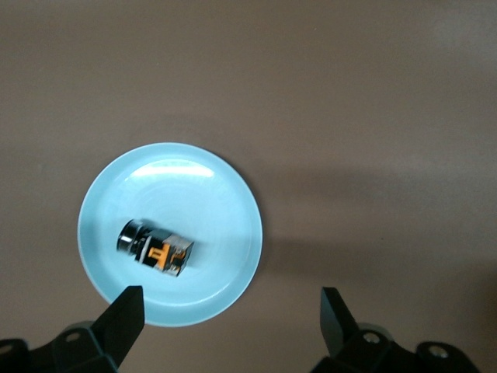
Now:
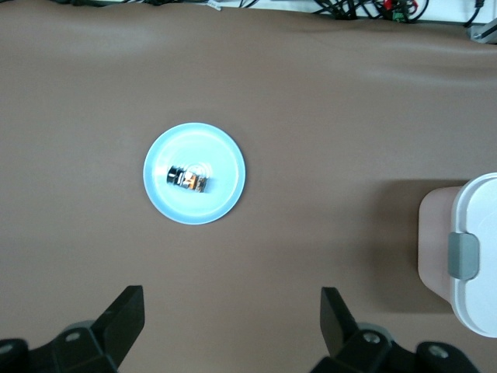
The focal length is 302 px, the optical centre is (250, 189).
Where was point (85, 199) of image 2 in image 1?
out of view
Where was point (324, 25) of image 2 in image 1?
out of view
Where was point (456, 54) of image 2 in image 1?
out of view
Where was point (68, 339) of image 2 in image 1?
on the gripper
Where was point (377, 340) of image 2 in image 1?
on the gripper
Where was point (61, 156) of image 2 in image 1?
out of view
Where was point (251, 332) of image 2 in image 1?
out of view
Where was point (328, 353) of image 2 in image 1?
on the gripper
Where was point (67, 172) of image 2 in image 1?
out of view
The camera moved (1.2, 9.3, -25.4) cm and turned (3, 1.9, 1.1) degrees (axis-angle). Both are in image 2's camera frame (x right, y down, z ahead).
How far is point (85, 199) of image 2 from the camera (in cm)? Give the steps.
In image 1: out of view, so can't triangulate
Depth ≈ 56.4 cm
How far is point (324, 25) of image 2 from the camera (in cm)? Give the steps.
In image 1: out of view, so can't triangulate
Depth ≈ 57.0 cm
